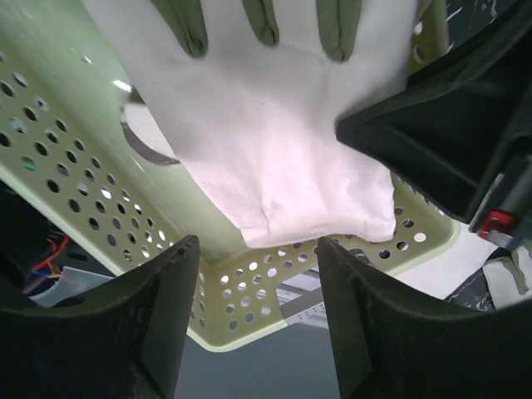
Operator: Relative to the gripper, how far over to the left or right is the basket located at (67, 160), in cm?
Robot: 11.2 centimeters left
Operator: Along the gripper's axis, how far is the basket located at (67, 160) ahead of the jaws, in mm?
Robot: 58 millimeters
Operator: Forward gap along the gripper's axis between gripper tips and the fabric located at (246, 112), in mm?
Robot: 68 millimeters
